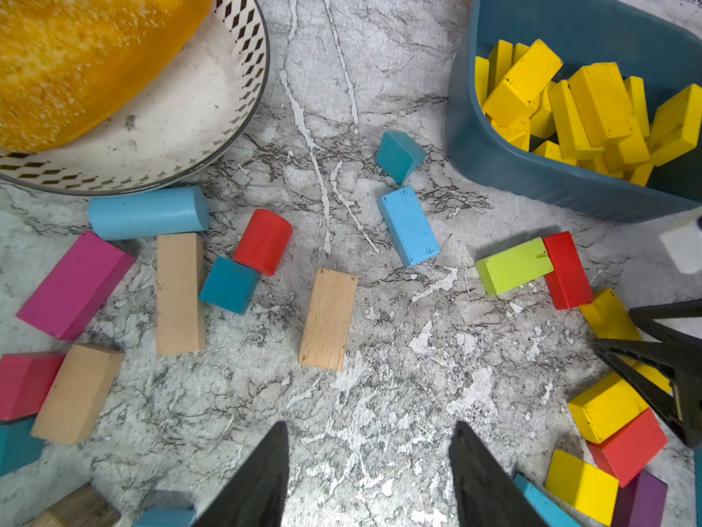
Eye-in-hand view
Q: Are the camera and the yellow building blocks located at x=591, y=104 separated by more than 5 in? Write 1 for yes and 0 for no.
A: 1
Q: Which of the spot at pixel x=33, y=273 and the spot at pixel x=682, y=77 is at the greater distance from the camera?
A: The spot at pixel x=682, y=77.
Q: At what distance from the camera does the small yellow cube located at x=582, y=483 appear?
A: ~7.5 in.
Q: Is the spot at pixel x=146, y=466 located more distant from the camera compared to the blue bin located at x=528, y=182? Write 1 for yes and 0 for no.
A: 0
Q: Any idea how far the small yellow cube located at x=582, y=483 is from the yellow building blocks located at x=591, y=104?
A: ~10.4 in.
